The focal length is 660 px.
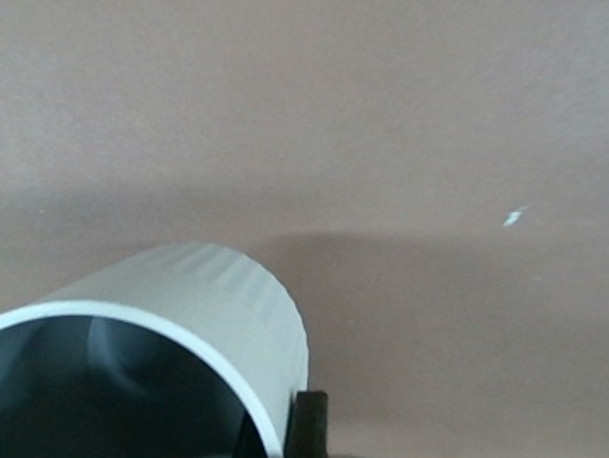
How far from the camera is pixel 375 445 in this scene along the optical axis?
269 millimetres

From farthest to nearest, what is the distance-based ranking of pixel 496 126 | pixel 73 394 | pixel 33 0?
pixel 33 0 > pixel 496 126 > pixel 73 394

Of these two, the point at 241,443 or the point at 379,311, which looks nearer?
the point at 241,443

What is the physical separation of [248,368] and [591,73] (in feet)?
0.59

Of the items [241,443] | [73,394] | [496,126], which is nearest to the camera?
[241,443]

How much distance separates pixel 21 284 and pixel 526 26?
0.23m

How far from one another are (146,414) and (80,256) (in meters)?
0.09

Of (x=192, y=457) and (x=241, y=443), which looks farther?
(x=192, y=457)

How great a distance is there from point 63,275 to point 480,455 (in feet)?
0.61

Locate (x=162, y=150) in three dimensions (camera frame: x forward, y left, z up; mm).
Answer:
(267, 57, 32)

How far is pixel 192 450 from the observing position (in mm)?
218

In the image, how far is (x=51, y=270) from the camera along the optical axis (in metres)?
0.28

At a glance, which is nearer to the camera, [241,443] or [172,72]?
[241,443]

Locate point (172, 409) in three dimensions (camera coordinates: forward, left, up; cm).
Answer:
(22.2, 4.3, -5.9)

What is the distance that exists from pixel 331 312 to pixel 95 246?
0.10 meters

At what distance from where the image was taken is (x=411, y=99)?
250 millimetres

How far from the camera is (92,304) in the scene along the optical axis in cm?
13.5

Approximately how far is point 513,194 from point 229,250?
0.11m

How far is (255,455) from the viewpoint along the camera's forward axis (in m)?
0.13

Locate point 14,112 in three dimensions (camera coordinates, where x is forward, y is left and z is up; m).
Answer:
(0.274, 0.120, 0.049)

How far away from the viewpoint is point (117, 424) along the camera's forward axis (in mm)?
210

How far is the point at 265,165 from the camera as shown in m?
0.26

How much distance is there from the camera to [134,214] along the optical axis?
0.27 metres
